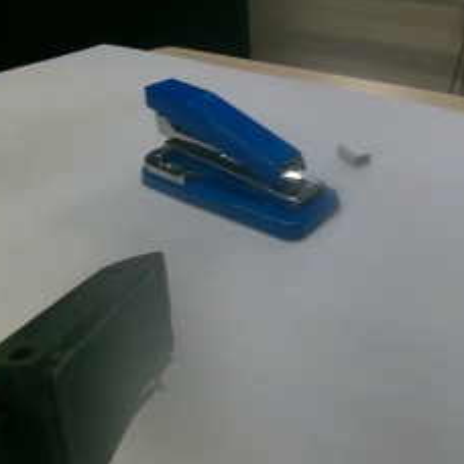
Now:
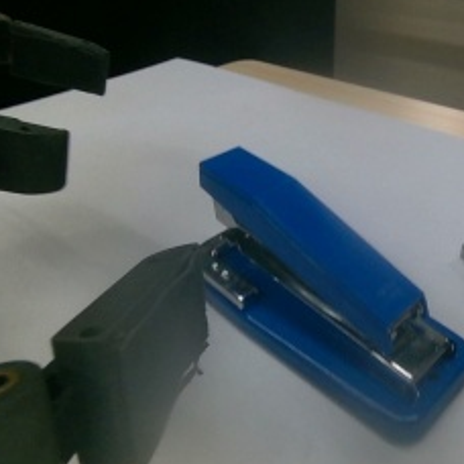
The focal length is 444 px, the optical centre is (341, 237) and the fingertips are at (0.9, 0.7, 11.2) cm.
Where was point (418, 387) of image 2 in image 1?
[299, 206]
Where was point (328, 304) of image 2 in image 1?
[240, 165]
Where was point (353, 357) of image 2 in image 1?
[258, 197]
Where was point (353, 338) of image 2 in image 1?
[256, 185]
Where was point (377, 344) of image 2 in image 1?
[272, 183]
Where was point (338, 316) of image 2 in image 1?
[247, 172]
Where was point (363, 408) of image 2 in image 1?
[263, 222]
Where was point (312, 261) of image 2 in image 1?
[228, 136]
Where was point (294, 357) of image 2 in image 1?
[218, 205]
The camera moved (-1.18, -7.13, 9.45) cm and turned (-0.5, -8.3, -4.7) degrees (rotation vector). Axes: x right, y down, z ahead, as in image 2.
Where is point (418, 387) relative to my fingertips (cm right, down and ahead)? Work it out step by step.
In image 1: (299, 206)
Lens distortion: small
With the camera's turn undone = (299, 206) rotated by (0.5, 8.3, 4.7) degrees = (366, 201)
Parallax in y = 201 - 387 = -186 px
Pixels from centre = 201 - 237 = -36 px
Depth = (focal length * move down - pixels from centre * move ahead) / parallax = (444 * (-7.13) - (-36) * 9.45) / (-186) = (-3165.72 - (-340.2)) / (-186) = -2825.52 / (-186) = 15.2 cm
Right of the camera = (x - centre x) * depth / focal length = (418 - 341) * 15.2 / 444 = 2.6 cm
Down from the camera = (y - centre y) * depth / focal length = (387 - 237) * 15.2 / 444 = 5.1 cm
From the fingertips = (right, down, depth) - fingertips = (2.6, 5.1, 15.2) - (0.9, 0.7, 11.2) = (1.7, 4.4, 4.0) cm
Is that point where the fingertips would close? no
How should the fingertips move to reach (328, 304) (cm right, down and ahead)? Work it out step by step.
In image 1: (240, 165)
Lens distortion: small
With the camera's turn undone = (240, 165) rotated by (0.5, 8.3, 4.7) degrees = (312, 157)
Parallax in y = 157 - 304 = -147 px
Pixels from centre = 157 - 237 = -80 px
Depth = (focal length * move down - pixels from centre * move ahead) / parallax = (444 * (-7.13) - (-80) * 9.45) / (-147) = (-3165.72 - (-756)) / (-147) = -2409.72 / (-147) = 16.4 cm
Right of the camera = (x - centre x) * depth / focal length = (328 - 341) * 16.4 / 444 = -0.5 cm
Down from the camera = (y - centre y) * depth / focal length = (304 - 237) * 16.4 / 444 = 2.5 cm
From the fingertips = (right, down, depth) - fingertips = (-0.5, 2.5, 16.4) - (0.9, 0.7, 11.2) = (-1.4, 1.8, 5.2) cm
Is that point where the fingertips would close? no
